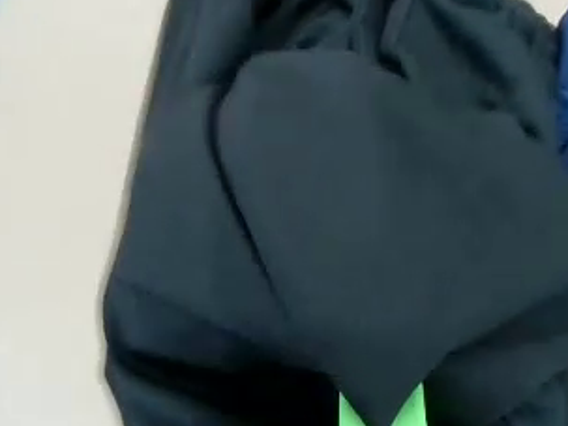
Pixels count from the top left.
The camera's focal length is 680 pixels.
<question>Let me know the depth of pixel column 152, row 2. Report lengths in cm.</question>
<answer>Roughly 38.8 cm from the viewpoint.</answer>
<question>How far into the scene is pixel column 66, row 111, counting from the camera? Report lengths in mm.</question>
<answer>386 mm from the camera.</answer>
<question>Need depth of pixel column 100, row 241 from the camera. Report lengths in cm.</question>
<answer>It's 37.6 cm away.</answer>
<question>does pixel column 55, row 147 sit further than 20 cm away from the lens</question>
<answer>Yes.</answer>
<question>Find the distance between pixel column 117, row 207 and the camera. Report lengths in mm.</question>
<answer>Close to 378 mm.</answer>
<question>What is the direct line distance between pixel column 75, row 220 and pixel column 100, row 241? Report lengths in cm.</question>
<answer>They're about 1.9 cm apart.</answer>
